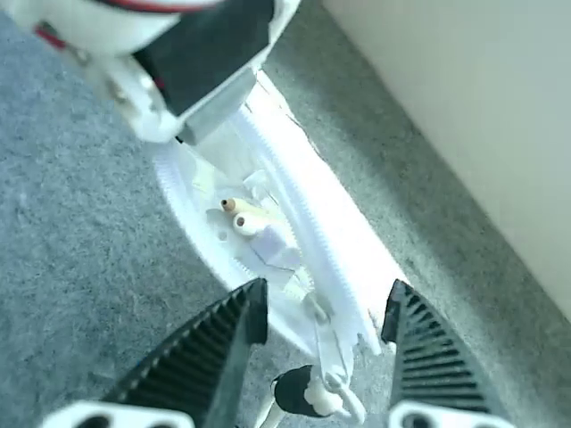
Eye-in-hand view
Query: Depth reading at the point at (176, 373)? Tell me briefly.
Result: Around 87mm.
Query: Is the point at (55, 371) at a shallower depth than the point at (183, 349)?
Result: No.
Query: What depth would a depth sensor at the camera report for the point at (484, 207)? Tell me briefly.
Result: Around 454mm.
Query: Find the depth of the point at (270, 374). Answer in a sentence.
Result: It's about 287mm away.
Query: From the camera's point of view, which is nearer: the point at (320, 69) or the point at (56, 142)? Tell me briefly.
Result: The point at (56, 142).
